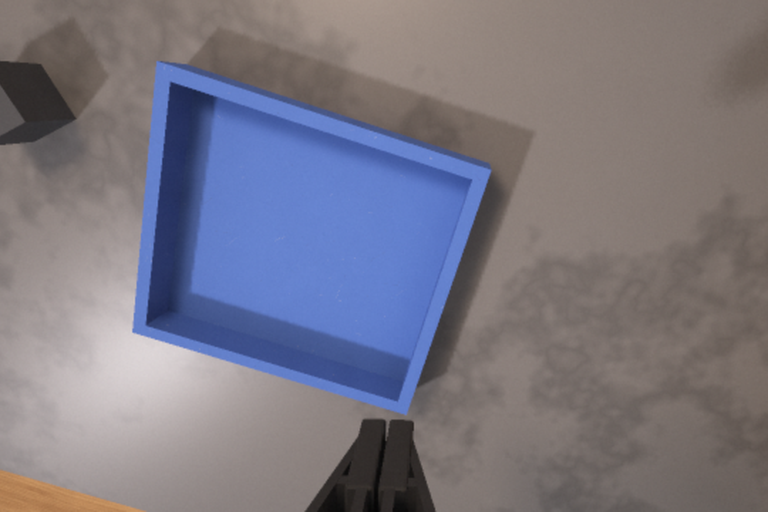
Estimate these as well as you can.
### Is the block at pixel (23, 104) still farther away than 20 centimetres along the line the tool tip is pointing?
no

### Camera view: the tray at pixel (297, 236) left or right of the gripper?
left

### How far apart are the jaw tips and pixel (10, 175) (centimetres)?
approx. 24.8 centimetres

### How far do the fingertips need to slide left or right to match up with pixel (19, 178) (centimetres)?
left by 19.7 centimetres

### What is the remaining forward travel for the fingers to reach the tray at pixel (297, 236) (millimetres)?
approx. 125 millimetres

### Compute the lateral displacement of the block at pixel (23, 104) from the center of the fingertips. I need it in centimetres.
left by 16.4 centimetres

